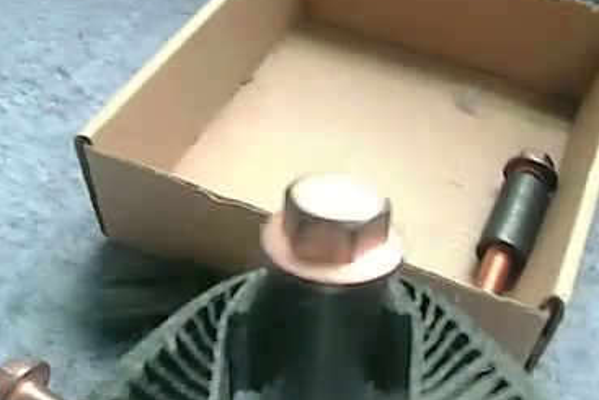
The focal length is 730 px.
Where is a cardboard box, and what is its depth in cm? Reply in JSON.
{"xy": [363, 56], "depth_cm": 33.5}
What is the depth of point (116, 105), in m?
0.23
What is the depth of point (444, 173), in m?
0.29
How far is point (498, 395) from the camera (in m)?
0.09
